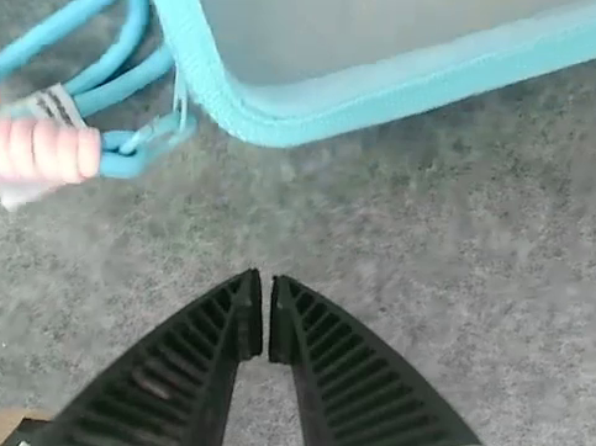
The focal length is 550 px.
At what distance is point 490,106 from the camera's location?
0.165 m

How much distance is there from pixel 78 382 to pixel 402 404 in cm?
14.4

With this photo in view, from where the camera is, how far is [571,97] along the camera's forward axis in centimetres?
16.5

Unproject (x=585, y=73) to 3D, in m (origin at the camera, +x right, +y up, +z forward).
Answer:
(0.085, 0.044, 0.162)

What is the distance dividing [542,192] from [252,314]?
0.108m

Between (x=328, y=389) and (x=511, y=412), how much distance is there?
0.141m

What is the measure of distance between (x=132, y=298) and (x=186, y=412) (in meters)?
0.102

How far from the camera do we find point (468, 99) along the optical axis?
0.165 metres

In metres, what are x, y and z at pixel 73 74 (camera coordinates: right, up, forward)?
(-0.064, 0.043, 0.160)

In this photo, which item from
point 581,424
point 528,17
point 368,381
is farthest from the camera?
point 581,424

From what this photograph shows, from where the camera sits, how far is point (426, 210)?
17.8 centimetres

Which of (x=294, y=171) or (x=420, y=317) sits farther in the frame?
(x=420, y=317)

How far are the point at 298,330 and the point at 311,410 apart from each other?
0.022 m

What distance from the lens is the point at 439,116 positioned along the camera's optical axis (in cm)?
16.6

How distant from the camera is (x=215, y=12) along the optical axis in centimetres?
15.4

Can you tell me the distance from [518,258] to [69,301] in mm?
149

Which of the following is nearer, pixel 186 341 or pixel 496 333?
pixel 186 341

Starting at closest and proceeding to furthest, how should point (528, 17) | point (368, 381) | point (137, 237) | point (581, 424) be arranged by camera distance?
point (368, 381) < point (528, 17) < point (137, 237) < point (581, 424)

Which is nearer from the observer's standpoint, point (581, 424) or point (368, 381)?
point (368, 381)

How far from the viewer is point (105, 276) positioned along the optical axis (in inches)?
7.21

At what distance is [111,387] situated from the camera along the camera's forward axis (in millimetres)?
93

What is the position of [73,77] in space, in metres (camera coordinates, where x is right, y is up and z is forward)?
(-0.064, 0.042, 0.160)

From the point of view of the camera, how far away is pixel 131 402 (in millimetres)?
91
